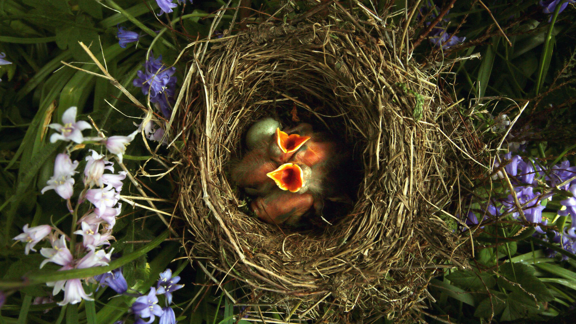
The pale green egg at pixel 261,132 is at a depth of 0.204 m.
